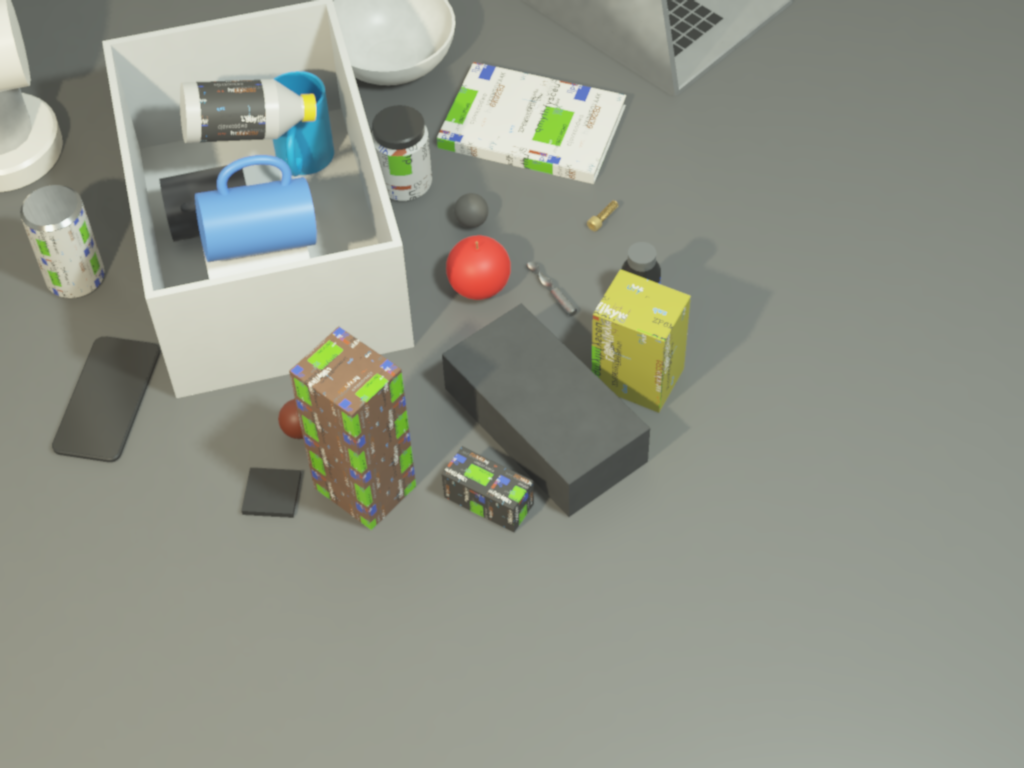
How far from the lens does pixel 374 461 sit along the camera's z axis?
1705 millimetres

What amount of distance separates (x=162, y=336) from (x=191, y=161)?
0.36 m

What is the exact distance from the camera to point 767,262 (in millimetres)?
1975

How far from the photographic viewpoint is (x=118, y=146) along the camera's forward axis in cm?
210.4

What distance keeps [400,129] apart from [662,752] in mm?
758

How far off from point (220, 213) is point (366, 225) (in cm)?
24.2

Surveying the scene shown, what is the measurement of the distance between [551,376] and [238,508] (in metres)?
0.35

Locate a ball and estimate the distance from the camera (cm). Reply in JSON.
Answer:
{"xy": [471, 210], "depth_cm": 198.5}

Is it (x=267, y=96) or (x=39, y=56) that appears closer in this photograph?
(x=267, y=96)

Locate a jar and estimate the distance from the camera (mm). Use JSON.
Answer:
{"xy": [402, 151], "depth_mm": 1974}

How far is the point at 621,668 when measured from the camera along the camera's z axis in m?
1.69

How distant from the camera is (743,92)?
83.91 inches

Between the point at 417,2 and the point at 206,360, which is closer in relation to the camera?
the point at 206,360

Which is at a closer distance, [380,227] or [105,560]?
[105,560]

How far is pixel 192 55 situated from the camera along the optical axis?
78.87 inches

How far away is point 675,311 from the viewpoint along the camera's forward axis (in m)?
1.78

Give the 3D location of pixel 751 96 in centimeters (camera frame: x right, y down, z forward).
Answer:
(28.9, -34.7, 212.7)

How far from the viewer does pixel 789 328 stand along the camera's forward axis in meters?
1.92

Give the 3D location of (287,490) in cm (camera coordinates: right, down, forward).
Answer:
(-23.0, 10.9, 180.4)
